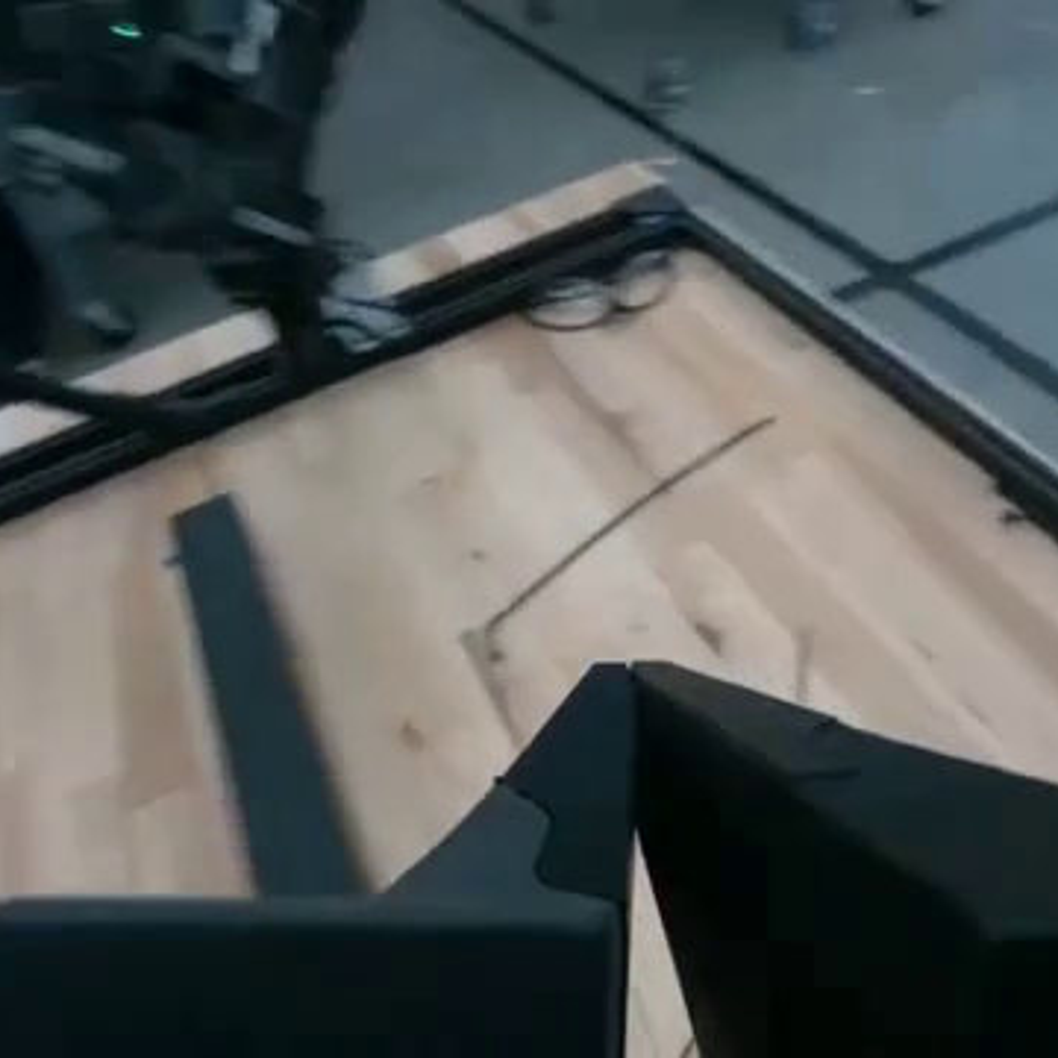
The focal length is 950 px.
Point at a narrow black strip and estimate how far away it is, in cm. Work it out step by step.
Pixel: (280, 783)
Opposite edges: (217, 719), (298, 692)
Apparent span = sqrt((298 - 217)**2 + (719 - 692)**2) = 85 px
Actual span ~ 4.8 cm
Depth = focal length * actual span / apparent span = 950 * 4.8 / 85 = 53.6 cm
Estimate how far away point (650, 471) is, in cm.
69.1
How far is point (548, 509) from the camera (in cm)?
68.5
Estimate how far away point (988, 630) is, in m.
0.547
